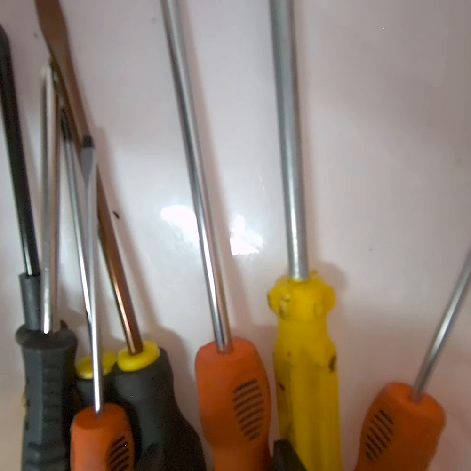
Operator: Suppose two grippers wait at opposite side edges of the image. Which one, right or left, has the shorter reach to the black-and-yellow handle at (x=157, y=387)?
Robot: left
Operator: To move the view from the orange-handled screwdriver at (x=235, y=387) over to the black-and-yellow handle at (x=157, y=387), should the camera pan left or right?
Robot: left
